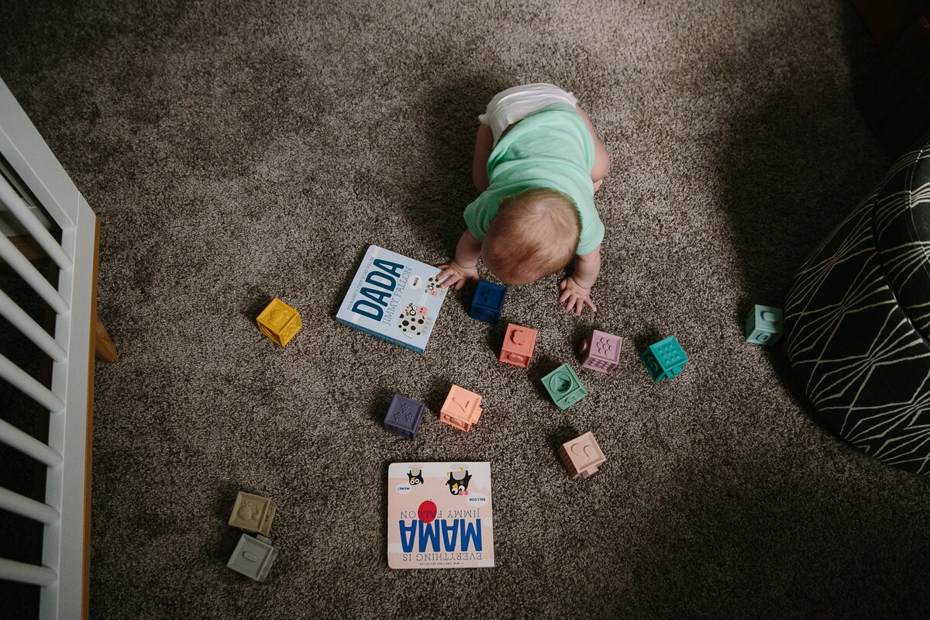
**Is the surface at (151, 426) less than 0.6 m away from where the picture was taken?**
Nope.

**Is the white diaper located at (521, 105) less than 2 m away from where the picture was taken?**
Yep.

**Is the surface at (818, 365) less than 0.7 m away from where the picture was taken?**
Nope.

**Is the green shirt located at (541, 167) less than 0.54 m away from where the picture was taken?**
Nope.

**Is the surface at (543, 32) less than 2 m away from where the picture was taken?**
Yep.

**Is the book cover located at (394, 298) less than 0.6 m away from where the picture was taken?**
Nope.

